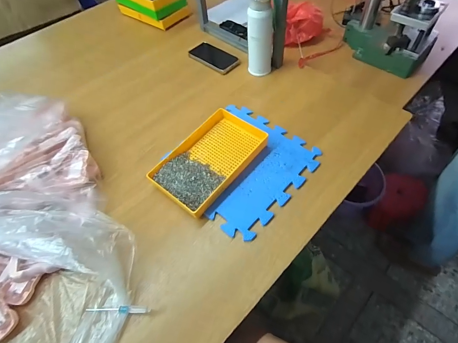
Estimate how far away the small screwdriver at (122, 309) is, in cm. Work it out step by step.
Edge pixels: (85, 309), (150, 309)
Actual size across the view ~ 10.8 cm
Apparent size = 150 - 85 = 65 px
Focal length ~ 280 px
Distance from the camera = focal length * actual size / apparent size = 280 * 10.8 / 65 = 46.5 cm
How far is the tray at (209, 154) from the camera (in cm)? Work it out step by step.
Edge pixels: (243, 121), (171, 200)
Actual size across the view ~ 24.0 cm
Apparent size = sqrt((243 - 171)**2 + (200 - 121)**2) = 107 px
Distance from the camera = focal length * actual size / apparent size = 280 * 24.0 / 107 = 62.8 cm
